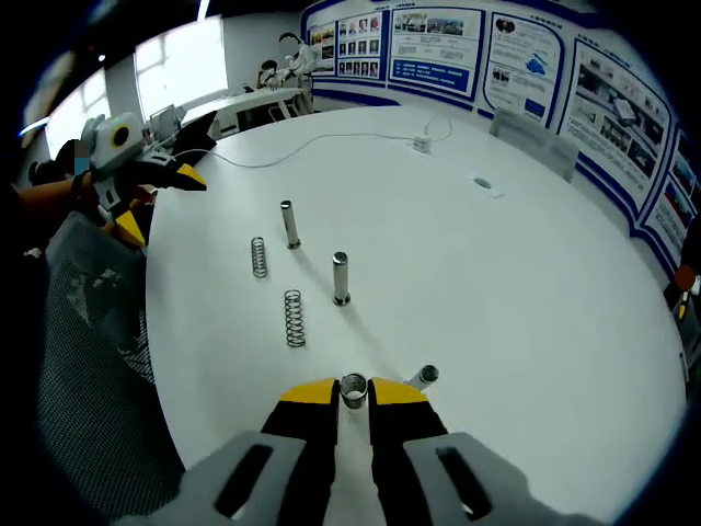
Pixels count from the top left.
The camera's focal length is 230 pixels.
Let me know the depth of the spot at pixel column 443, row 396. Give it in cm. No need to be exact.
16 cm
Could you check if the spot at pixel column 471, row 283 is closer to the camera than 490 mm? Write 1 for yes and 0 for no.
1
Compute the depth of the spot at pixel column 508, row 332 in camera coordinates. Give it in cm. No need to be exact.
19 cm
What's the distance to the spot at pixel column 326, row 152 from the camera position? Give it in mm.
442 mm
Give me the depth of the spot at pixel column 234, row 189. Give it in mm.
351 mm
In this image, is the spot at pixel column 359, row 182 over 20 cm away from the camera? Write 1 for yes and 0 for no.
1
